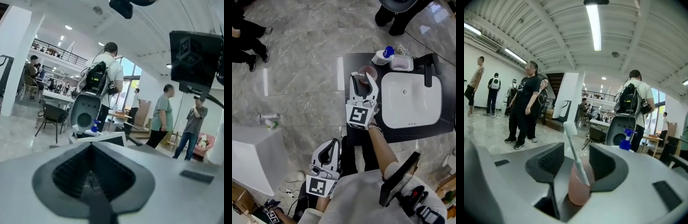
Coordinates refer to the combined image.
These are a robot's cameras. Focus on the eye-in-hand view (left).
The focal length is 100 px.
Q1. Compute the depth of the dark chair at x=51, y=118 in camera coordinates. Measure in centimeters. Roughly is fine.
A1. That's 148 cm.

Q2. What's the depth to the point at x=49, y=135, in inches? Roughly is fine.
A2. Estimated at 61 in.

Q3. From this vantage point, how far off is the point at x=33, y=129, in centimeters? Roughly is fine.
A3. That's 147 cm.

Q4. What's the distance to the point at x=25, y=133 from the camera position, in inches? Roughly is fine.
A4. It's 51 in away.

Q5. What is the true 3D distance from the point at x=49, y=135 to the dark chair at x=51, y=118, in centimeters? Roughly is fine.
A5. Best guess: 33 cm.

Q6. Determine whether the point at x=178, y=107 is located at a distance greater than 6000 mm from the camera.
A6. no

